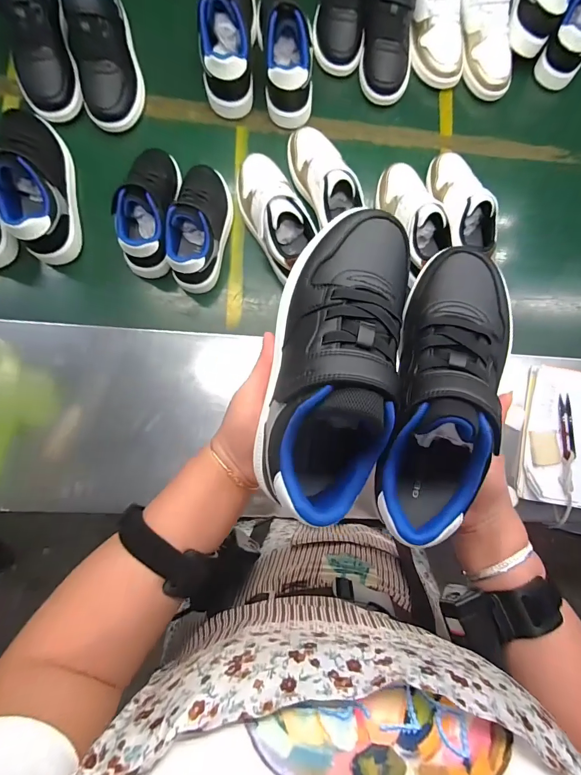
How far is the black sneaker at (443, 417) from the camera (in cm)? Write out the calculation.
Edges: (473, 251), (423, 549)
True size parallel to the image plane ≈ 21.0 cm
Apparent size = √((473 − 423)² + (549 − 251)²) = 302 px
Focal length ≈ 370 px
Depth = focal length × true size ÷ apparent size = 370 × 21.0 ÷ 302 = 25.7 cm
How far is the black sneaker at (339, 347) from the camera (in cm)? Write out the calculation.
Edges: (364, 208), (308, 525)
True size parallel to the image plane ≈ 21.8 cm
Apparent size = √((364 − 308)² + (525 − 208)²) = 322 px
Depth = focal length × true size ÷ apparent size = 370 × 21.8 ÷ 322 = 25.0 cm
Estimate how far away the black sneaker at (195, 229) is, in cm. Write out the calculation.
Edges: (212, 168), (182, 289)
True size parallel to the image plane ≈ 18.6 cm
Apparent size = √((212 − 182)² + (289 − 168)²) = 125 px
Depth = focal length × true size ÷ apparent size = 370 × 18.6 ÷ 125 = 55.1 cm
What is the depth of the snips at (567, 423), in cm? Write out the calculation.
Edges: (561, 394), (568, 460)
True size parallel to the image plane ≈ 10.5 cm
Apparent size = √((568 − 561)² + (460 − 394)²) = 66 px
Depth = focal length × true size ÷ apparent size = 370 × 10.5 ÷ 66 = 58.9 cm
